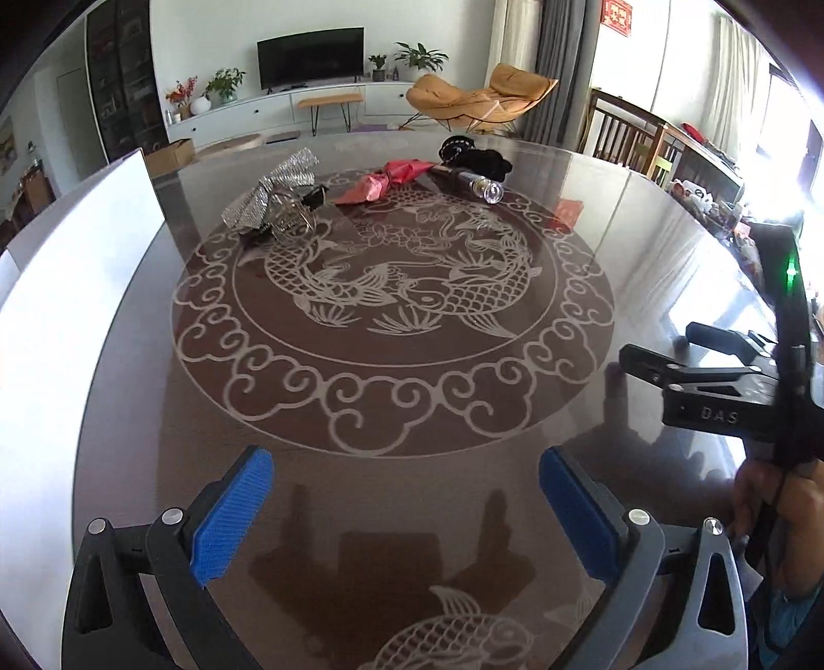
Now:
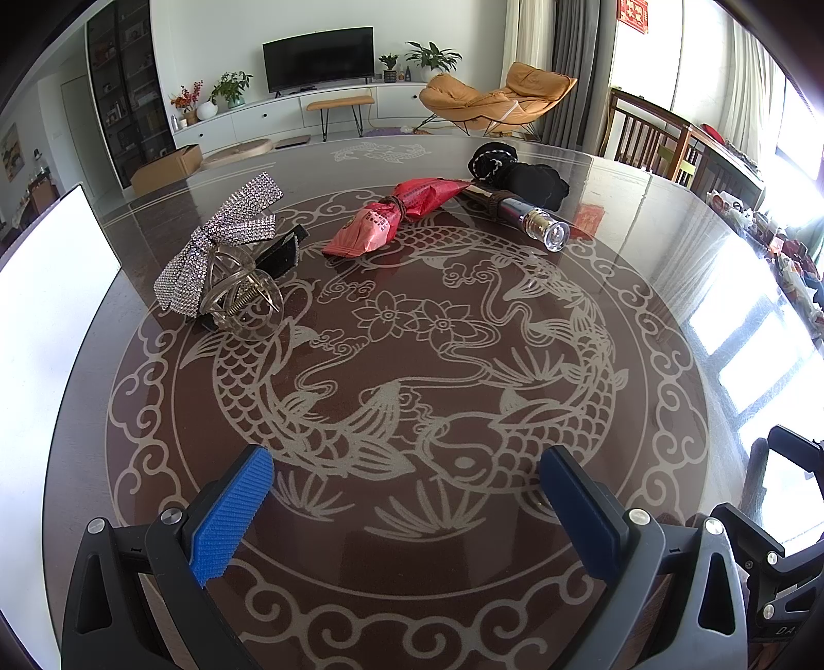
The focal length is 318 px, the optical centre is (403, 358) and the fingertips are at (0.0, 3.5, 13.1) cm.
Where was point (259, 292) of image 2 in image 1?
[302, 218]
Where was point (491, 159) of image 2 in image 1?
[453, 147]
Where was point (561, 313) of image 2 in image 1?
[494, 236]
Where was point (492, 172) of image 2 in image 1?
[454, 156]
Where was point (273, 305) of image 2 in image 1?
[310, 226]
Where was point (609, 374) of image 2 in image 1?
[526, 268]
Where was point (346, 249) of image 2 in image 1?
[353, 200]
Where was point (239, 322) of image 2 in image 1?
[286, 235]
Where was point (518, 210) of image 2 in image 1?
[468, 178]
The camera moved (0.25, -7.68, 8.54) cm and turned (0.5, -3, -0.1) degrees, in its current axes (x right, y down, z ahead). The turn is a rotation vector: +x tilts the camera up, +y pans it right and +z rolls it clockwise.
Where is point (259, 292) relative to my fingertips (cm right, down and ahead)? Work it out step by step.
Match in image 1: (302, 218)
Lens distortion: too large to triangulate
Estimated depth ≈ 13.8 cm
Right of the camera ≈ -6.8 cm
Down from the camera ≈ -3.1 cm
Offset = (right, down, depth) - fingertips = (-6.8, -3.1, 13.8) - (0.0, 3.5, 13.1) = (-6.8, -6.6, 0.7) cm
Between the fingers? no
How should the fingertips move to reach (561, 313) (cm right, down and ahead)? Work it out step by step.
Match in image 1: (494, 236)
Lens distortion: too large to triangulate
Estimated depth ≈ 16.3 cm
Right of the camera ≈ 9.0 cm
Down from the camera ≈ -2.6 cm
Offset = (right, down, depth) - fingertips = (9.0, -2.6, 16.3) - (0.0, 3.5, 13.1) = (9.0, -6.1, 3.2) cm
Between the fingers? no
